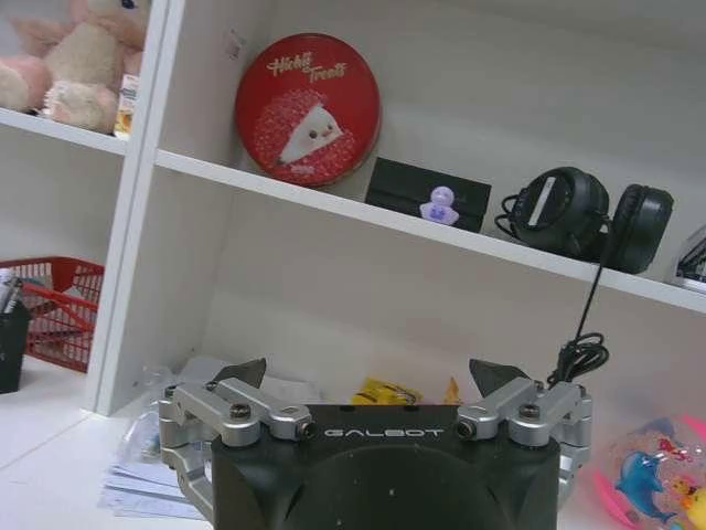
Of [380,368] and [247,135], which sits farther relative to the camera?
[380,368]

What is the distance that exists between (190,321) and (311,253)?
0.746ft

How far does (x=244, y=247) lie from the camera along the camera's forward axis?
736 millimetres

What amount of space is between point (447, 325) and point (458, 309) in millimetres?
31

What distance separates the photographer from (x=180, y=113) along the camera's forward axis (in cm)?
51.2

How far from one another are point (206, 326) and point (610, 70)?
75.5cm

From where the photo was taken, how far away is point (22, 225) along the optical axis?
2.597 feet

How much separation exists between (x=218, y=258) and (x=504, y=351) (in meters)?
0.50

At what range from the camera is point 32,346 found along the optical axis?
2.061 ft

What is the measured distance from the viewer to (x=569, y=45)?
620mm

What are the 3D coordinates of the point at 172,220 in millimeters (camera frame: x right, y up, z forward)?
(-232, 65, 568)

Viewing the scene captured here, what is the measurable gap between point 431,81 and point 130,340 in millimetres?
564

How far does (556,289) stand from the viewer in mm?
667

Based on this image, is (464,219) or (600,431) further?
(600,431)

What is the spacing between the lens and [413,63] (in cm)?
65.5

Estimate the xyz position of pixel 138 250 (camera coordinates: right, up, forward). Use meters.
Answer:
(-0.250, 0.023, 0.510)

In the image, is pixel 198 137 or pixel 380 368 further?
pixel 380 368

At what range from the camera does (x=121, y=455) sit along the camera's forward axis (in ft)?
1.52

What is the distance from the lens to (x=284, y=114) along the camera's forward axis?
2.036 ft

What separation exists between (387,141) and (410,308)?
0.881ft

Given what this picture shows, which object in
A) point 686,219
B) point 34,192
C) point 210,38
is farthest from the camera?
point 34,192

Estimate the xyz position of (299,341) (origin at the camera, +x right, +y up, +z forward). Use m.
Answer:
(-0.084, -0.124, 0.742)

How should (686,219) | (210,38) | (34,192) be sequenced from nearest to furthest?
(210,38)
(686,219)
(34,192)
